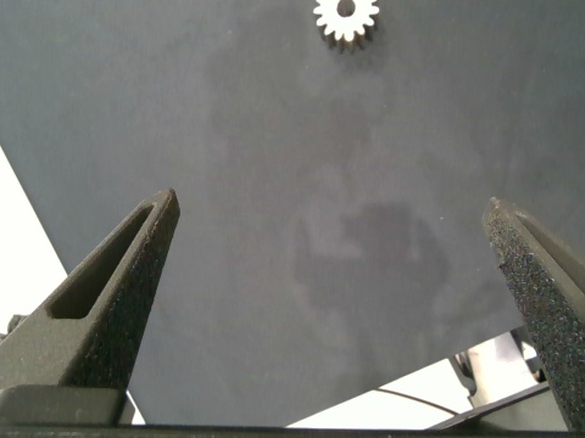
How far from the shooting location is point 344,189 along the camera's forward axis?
1.166 ft

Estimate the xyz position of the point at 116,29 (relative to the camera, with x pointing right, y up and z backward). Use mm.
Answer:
(-169, 182, -379)

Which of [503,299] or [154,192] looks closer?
[503,299]

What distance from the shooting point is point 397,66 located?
0.339 metres

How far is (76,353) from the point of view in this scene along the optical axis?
0.070m

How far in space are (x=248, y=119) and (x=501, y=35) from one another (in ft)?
0.746

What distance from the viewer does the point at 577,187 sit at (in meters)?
0.323

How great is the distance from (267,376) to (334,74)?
288mm

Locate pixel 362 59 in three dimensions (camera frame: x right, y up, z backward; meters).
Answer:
(0.061, 0.140, -0.344)

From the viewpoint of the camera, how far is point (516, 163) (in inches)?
12.96

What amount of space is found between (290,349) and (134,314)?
0.302 metres

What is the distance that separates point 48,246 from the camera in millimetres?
410

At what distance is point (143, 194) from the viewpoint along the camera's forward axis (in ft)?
1.265

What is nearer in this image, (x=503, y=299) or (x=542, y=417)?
(x=503, y=299)

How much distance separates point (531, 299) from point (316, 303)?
278mm

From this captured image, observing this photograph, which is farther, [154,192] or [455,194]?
[154,192]

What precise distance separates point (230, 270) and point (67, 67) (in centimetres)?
25.8

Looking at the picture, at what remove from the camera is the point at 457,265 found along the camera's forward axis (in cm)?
34.3

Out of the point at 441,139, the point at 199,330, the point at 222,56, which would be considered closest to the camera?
the point at 441,139

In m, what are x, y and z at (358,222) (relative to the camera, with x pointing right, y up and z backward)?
(0.060, -0.003, -0.355)

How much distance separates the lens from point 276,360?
37.7 centimetres

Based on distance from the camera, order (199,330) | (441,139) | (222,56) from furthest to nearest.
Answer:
1. (199,330)
2. (222,56)
3. (441,139)
